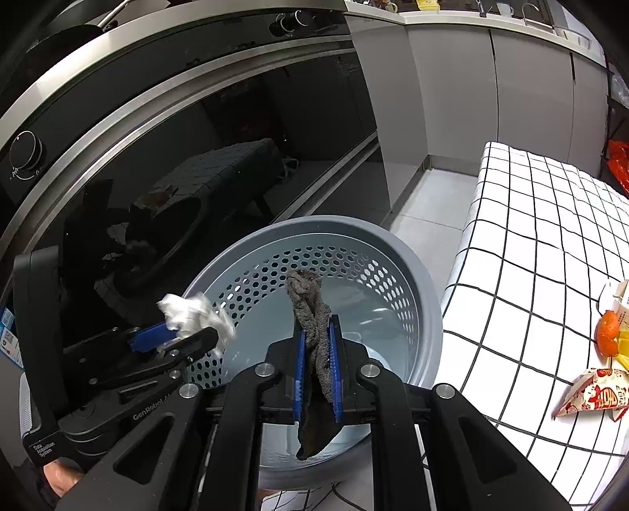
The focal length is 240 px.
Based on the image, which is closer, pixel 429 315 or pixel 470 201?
pixel 429 315

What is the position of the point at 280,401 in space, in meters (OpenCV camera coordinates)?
(-0.011, 0.042, 0.068)

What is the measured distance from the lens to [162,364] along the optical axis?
0.115 meters

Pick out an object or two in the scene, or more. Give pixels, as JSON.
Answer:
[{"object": "white checked cloth", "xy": [531, 256]}, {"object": "dark grey rag", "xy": [313, 315]}, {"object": "snack wrapper", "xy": [594, 397]}]

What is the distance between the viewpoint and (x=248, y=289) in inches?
12.31

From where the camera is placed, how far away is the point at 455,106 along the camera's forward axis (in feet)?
2.367

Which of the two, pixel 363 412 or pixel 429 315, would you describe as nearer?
pixel 363 412

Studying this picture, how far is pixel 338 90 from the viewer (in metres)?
0.424

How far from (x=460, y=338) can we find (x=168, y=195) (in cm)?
35.0

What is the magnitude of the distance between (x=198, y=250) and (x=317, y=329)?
279mm

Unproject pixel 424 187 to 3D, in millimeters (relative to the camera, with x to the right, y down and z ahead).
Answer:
(488, -364, 971)

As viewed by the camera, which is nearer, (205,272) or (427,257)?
(205,272)

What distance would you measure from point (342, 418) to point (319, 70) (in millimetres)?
533

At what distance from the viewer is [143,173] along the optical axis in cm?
22.4

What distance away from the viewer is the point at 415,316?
16.7 centimetres

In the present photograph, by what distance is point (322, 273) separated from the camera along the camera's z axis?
316mm

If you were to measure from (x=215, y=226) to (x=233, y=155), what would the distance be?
0.110m

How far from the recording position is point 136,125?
0.192 metres
